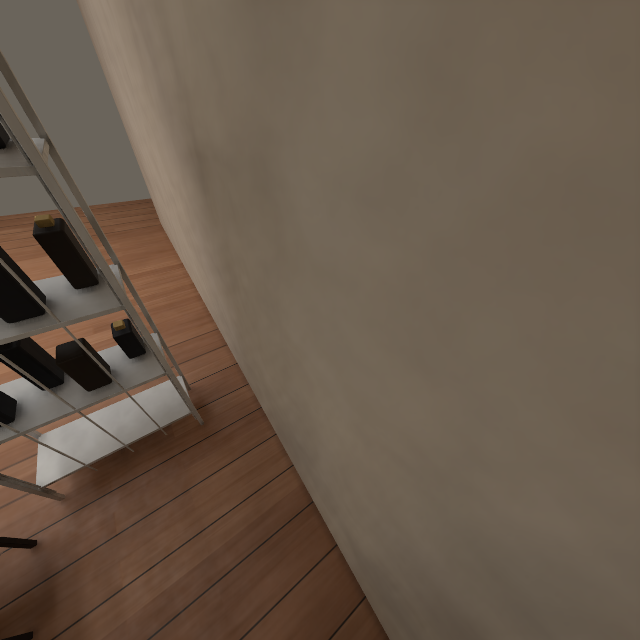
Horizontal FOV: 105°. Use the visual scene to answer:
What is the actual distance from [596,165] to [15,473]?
9.333 ft

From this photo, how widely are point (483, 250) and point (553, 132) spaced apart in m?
0.10

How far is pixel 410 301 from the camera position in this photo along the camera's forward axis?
14.03 inches

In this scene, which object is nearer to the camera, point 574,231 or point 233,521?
point 574,231

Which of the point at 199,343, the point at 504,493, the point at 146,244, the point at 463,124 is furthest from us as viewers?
the point at 146,244

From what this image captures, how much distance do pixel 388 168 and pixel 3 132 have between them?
48.38 inches

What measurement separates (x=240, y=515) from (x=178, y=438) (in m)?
0.71

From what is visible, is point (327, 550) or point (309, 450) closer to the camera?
point (309, 450)

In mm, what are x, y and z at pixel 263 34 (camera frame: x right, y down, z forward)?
(-94, -474, 408)

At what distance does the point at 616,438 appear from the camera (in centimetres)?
22.0

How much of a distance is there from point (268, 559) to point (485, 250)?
76.32 inches

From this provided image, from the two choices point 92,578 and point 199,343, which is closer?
point 92,578

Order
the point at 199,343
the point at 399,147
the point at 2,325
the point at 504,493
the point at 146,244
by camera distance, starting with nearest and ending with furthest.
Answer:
the point at 399,147, the point at 504,493, the point at 2,325, the point at 199,343, the point at 146,244

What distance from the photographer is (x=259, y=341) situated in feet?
4.10

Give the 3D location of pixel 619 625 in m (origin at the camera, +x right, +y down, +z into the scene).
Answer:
(0.338, 0.345, 0.278)

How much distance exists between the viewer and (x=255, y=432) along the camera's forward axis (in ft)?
6.29

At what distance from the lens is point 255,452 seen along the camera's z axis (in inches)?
71.60

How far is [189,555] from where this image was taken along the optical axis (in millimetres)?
1414

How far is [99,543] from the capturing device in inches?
55.76

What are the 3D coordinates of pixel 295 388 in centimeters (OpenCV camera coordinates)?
(-10.1, 28.4, 101.7)

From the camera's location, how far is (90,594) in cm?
128.2

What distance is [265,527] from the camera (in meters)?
1.53

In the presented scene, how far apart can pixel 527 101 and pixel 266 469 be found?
2.06 m
